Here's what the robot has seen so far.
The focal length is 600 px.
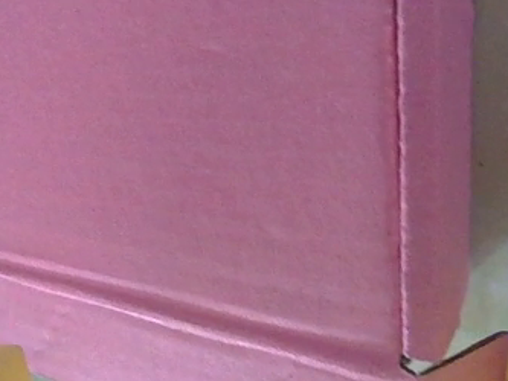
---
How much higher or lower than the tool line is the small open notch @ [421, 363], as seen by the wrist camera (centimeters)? Up: 0.5cm
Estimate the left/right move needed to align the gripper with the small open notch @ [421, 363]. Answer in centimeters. Right: 2.3cm
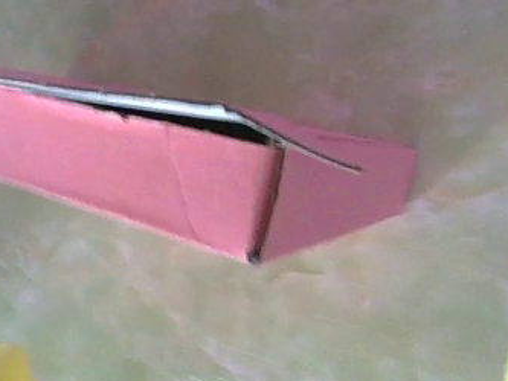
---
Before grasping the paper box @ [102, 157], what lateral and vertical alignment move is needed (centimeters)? Left: 4.1cm, up: 0.4cm
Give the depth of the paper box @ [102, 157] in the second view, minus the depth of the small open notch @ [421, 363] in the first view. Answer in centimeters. 6.2cm
